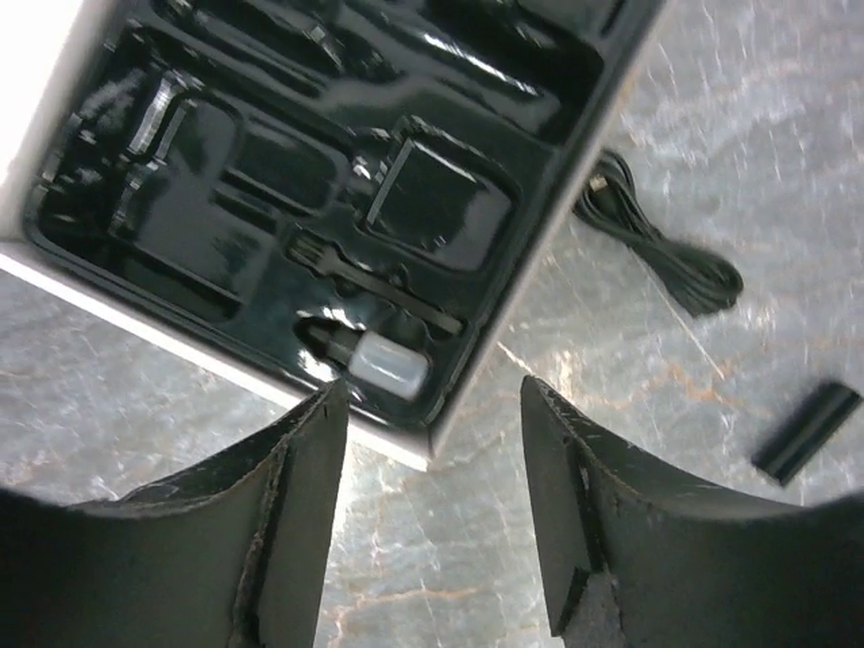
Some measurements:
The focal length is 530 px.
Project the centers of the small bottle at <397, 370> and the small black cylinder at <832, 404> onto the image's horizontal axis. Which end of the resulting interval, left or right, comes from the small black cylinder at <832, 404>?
Right
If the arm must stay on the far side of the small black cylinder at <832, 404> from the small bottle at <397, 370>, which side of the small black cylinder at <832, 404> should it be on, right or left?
Right
